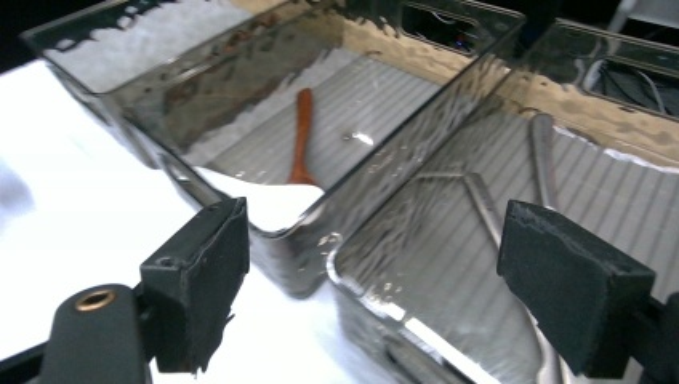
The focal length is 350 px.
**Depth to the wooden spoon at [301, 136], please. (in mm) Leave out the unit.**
289

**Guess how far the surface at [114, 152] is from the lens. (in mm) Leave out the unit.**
316

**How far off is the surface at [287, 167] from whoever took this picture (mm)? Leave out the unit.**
283

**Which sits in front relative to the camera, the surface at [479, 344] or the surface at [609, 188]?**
surface at [479, 344]

